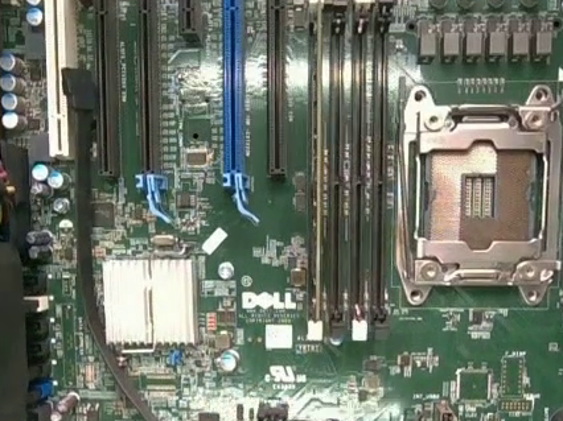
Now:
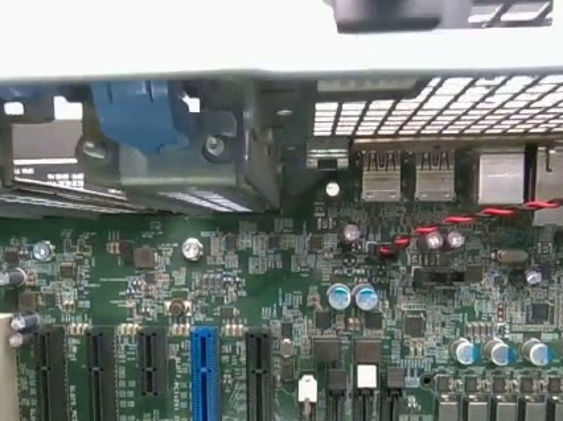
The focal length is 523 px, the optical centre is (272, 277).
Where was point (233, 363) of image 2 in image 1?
[255, 17]
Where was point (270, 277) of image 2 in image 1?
out of view
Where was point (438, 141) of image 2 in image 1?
out of view
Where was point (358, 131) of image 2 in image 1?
out of view
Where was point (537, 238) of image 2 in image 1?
out of view
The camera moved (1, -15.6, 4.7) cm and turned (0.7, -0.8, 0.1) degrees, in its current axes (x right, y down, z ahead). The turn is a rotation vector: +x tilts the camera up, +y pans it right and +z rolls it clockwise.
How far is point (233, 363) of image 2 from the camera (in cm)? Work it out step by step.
Same point in image 1: (255, 17)
Lens distortion: small
With the camera's turn undone = (255, 17) rotated by (-0.7, 0.8, -0.1) degrees = (262, 25)
Disparity in y = 25 − 363 = -338 px
Pixels from centre = 25 − 277 = -252 px
Depth = (focal length × move down − pixels from centre × move ahead) / disparity = (523 × (-15.6) − (-252) × 4.7) / (-338) = (-8158.8 − (-1184.4)) / (-338) = -6974.4 / (-338) = 20.6 cm
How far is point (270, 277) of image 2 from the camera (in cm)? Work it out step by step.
Same point in image 1: out of view, so can't triangulate
Depth by eye ≈ 19.9 cm
